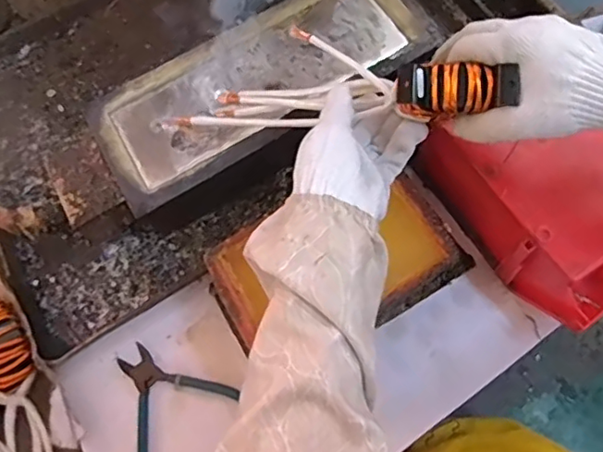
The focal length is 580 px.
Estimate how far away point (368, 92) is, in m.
0.472
